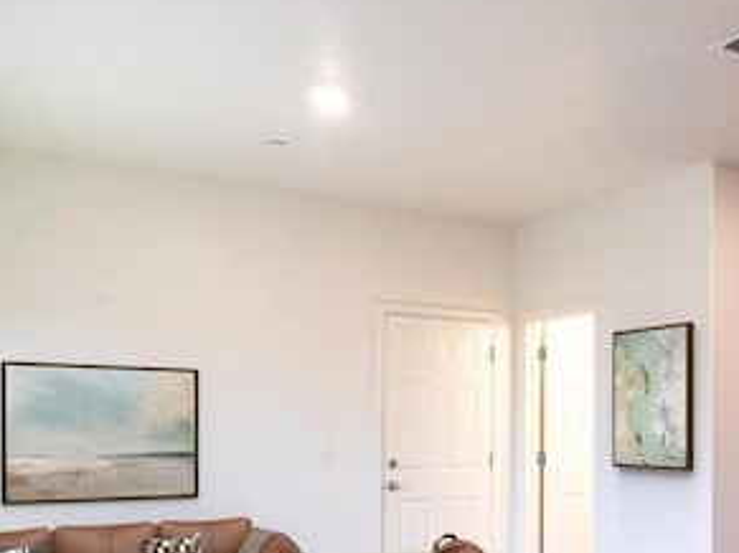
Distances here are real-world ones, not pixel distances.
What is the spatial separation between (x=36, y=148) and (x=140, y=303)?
938mm

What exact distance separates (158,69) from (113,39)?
30cm

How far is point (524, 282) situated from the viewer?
20.7 feet

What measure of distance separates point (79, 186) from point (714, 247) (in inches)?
133

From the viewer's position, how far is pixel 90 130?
4706 mm

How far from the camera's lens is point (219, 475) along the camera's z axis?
5.36 metres

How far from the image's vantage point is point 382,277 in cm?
597

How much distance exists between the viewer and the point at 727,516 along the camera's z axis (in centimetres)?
459

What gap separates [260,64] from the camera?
3730 mm

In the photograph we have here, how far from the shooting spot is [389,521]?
5.80 metres

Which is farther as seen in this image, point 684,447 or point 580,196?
point 580,196

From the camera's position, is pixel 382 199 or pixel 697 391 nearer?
pixel 697 391

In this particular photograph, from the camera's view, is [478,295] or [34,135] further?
[478,295]

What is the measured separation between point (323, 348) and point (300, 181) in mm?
1022

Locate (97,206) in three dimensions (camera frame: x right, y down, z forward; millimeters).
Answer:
(-1439, -358, 5273)

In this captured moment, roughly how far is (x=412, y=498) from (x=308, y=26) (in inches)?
136

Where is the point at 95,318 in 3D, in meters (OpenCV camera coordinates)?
(-1.45, 0.24, 5.19)

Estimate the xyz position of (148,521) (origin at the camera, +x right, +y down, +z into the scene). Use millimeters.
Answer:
(-1183, 1337, 5109)

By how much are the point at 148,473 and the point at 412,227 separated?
7.39 ft

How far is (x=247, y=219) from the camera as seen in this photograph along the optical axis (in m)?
5.63

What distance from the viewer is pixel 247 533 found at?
5040 mm
